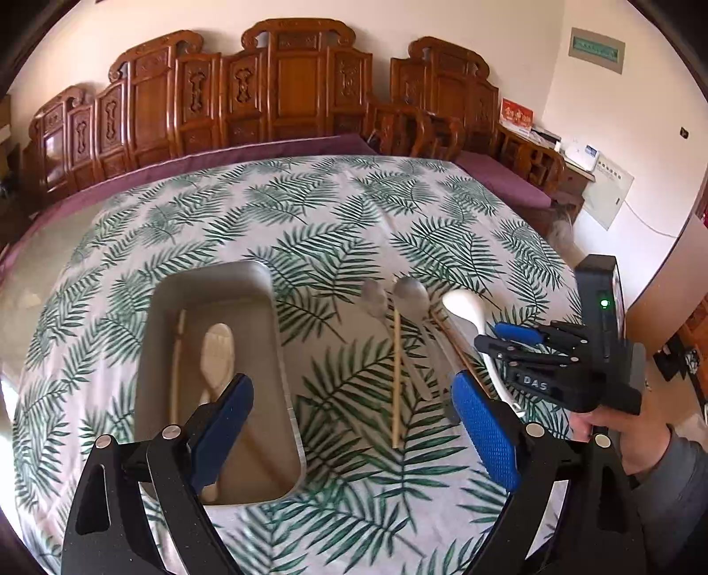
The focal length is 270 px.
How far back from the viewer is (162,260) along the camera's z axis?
30.9 cm

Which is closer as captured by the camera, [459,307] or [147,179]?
[459,307]

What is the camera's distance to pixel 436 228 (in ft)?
1.375

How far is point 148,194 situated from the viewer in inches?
17.49

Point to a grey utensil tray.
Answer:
(279, 377)

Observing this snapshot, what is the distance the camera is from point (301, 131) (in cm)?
104.1

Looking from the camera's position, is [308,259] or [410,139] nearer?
[308,259]

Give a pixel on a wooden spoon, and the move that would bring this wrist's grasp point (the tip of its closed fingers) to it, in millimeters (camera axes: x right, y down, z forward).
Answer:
(217, 354), offset (-116, 11, 78)

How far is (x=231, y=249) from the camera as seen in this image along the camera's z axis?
0.334 metres

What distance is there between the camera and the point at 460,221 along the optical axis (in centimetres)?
44.3

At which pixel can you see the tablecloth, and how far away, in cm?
(310,212), 40.9 cm

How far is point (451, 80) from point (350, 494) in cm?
164.7

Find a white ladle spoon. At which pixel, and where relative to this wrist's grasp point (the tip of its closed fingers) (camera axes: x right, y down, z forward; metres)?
[465, 310], offset (0.120, -0.025, 0.144)

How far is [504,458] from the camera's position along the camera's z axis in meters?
0.066

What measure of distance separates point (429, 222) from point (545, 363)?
1.017 ft

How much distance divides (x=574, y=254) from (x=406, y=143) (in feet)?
4.827

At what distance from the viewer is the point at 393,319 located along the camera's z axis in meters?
0.285

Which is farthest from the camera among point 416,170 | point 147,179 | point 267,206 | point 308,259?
point 147,179

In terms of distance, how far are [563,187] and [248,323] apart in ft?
5.510

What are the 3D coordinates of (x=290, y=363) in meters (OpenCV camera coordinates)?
(-0.057, 0.056, 0.238)

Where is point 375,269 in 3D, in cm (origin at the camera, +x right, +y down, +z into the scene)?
(2.6, -3.9, 33.4)

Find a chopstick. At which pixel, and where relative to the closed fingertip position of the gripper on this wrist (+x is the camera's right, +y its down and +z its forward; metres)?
[178, 354], offset (-0.170, 0.017, 0.092)
